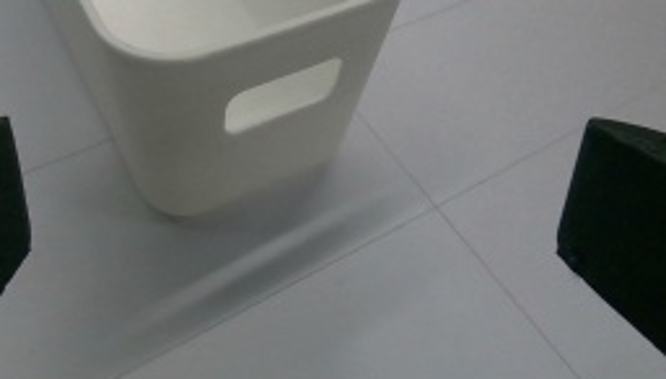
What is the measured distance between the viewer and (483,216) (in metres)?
0.24

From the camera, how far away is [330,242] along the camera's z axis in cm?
22.2

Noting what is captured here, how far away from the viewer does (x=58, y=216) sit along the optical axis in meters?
0.21

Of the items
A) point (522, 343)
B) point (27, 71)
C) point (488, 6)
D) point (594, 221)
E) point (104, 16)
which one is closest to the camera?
point (594, 221)

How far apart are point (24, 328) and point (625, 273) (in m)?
0.18

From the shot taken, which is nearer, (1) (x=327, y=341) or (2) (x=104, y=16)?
(1) (x=327, y=341)

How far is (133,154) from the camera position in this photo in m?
0.18

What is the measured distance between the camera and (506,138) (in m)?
0.27

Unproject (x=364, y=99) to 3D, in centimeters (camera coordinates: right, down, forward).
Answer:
(1.3, -4.1, 26.5)

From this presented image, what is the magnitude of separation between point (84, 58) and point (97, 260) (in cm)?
7.6

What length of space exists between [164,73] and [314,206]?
0.10m

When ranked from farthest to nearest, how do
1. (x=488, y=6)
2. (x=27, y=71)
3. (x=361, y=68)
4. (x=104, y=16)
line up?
(x=488, y=6) > (x=104, y=16) > (x=27, y=71) > (x=361, y=68)

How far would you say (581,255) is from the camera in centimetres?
9.6

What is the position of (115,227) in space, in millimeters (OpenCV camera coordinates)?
(-84, 15, 208)

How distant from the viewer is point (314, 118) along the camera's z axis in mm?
197

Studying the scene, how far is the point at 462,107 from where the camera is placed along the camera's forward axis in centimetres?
27.2

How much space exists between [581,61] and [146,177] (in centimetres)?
22.8

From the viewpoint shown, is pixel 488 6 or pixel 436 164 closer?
pixel 436 164

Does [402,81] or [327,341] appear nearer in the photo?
[327,341]

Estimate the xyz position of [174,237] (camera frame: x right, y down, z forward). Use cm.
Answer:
(-6.1, 1.8, 21.1)

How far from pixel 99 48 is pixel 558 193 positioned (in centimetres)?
19.6

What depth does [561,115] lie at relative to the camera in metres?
0.28

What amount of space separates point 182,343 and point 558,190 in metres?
0.17
